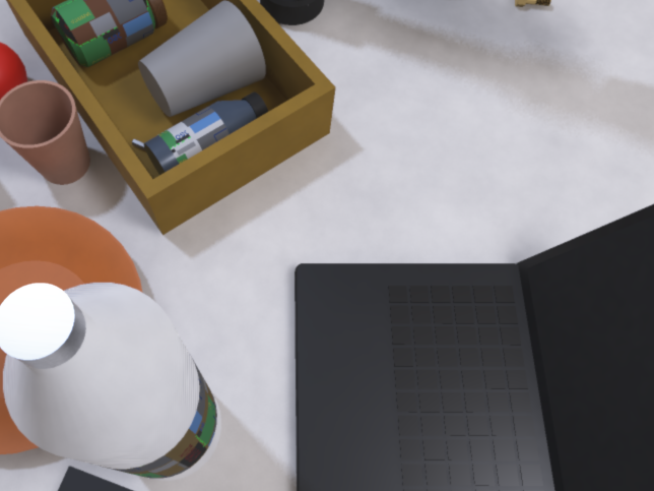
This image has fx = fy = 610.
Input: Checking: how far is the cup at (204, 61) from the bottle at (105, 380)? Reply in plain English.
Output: Around 0.390 metres, point to point.
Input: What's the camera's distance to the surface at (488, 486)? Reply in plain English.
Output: Close to 0.499 metres.
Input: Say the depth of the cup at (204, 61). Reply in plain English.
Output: Its depth is about 0.571 metres.
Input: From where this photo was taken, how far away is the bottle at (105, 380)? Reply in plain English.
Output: Approximately 0.257 metres.
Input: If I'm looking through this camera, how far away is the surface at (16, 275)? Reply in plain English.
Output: 0.546 metres from the camera.
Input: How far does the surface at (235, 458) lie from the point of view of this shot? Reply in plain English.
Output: That's 0.503 metres.
